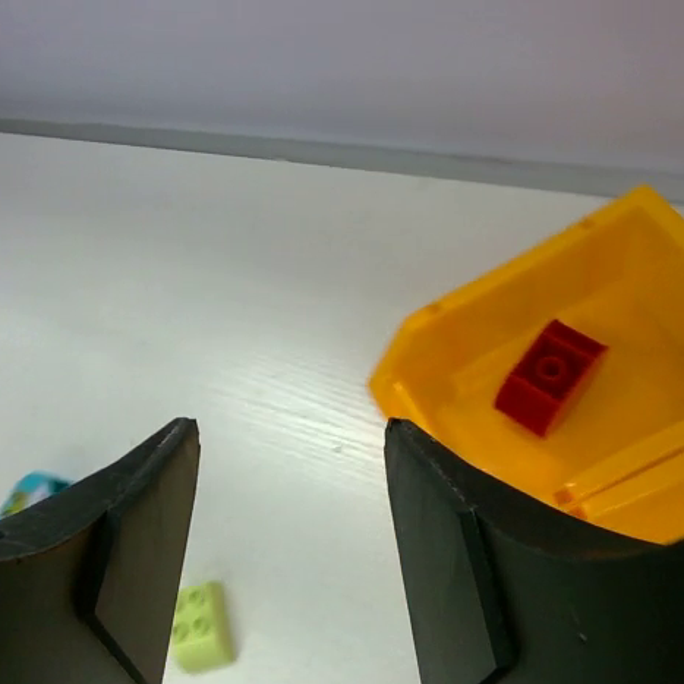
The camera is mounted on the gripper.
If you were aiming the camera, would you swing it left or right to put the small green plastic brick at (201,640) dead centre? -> Left
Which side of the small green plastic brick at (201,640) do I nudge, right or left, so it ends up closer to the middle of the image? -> Left
